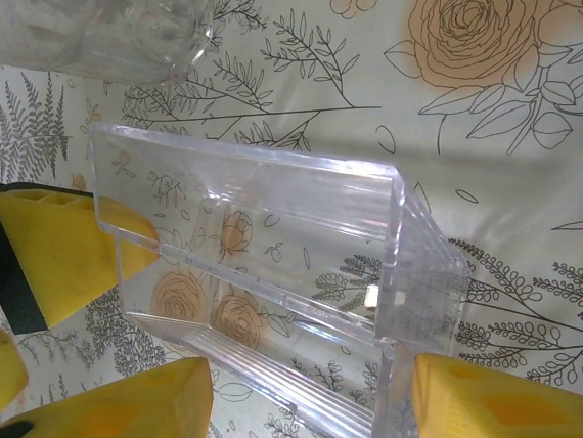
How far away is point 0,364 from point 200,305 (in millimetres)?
110

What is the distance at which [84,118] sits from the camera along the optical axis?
0.25 m

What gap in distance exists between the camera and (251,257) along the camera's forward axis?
166 millimetres

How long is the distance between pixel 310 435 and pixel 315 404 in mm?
18

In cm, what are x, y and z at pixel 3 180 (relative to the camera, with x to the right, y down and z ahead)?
(-23.3, -3.1, 32.9)

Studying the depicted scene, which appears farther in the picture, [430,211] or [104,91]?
[104,91]

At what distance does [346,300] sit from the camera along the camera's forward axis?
0.14 m

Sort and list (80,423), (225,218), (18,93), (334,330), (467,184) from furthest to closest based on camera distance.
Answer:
(18,93) > (225,218) > (334,330) > (467,184) > (80,423)

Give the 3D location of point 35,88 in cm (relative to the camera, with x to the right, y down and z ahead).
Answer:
(-18.4, -9.4, 29.3)

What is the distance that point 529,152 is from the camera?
0.354 feet

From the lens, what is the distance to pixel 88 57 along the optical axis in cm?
15.6

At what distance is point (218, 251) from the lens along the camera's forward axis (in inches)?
7.00

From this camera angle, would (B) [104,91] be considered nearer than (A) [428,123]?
No

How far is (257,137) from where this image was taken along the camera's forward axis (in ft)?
0.55

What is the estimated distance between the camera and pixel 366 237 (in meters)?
0.13

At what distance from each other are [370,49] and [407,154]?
0.129 feet

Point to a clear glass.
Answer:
(89, 24)

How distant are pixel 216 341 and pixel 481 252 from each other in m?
0.11
